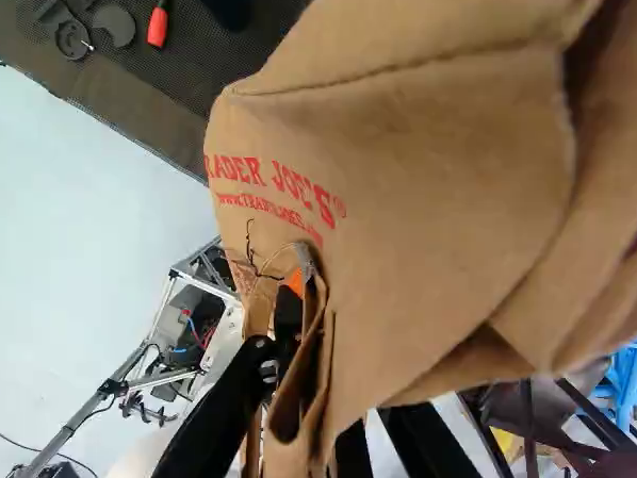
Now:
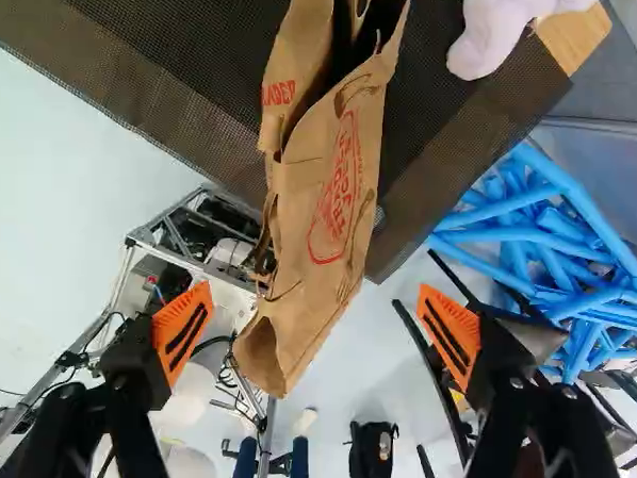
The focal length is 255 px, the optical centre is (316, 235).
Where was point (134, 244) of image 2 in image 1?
[177, 275]
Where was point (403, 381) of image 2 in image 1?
hidden
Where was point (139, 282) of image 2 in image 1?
[174, 315]
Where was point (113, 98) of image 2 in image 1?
[176, 151]
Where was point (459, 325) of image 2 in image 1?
moved
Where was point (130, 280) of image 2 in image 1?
[167, 312]
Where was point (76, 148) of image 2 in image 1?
[122, 202]
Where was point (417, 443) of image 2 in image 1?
out of view
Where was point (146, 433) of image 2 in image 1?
on the gripper
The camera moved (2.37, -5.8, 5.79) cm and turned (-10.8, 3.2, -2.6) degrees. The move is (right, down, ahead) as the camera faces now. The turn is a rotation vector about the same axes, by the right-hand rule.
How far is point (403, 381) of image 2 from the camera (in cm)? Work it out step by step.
In image 1: hidden, so can't triangulate
Estimated depth: about 172.9 cm
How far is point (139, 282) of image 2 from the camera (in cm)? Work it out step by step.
In image 1: (174, 315)
Lens distortion: small
Without the rotation = (174, 315) rotated by (10.8, -3.2, 2.6) degrees = (158, 260)
Shift in y = 260 - 282 = -22 px
Pixels from centre = 260 - 235 = 25 px
Depth = (focal length * move down - pixels from centre * move ahead) / shift = (255 * (-5.8) - 25 * 5.79) / (-22) = (-1479 - 144.75) / (-22) = -1623.75 / (-22) = 73.8 cm
